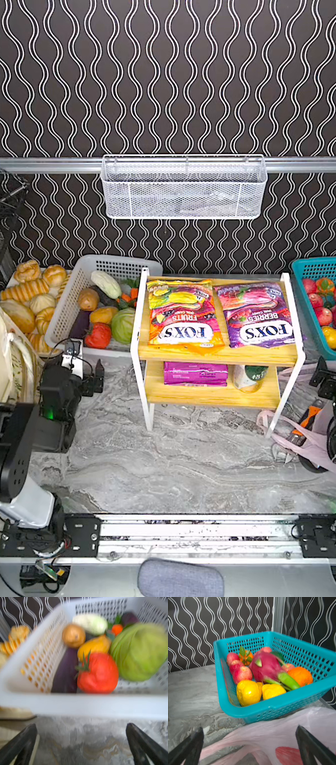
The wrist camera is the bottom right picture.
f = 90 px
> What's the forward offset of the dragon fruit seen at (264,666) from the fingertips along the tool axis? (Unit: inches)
7.0 in
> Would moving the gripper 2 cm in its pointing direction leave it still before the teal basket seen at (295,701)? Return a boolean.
true
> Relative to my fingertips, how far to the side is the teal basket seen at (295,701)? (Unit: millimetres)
right by 64 mm
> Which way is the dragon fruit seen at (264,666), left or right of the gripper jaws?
right
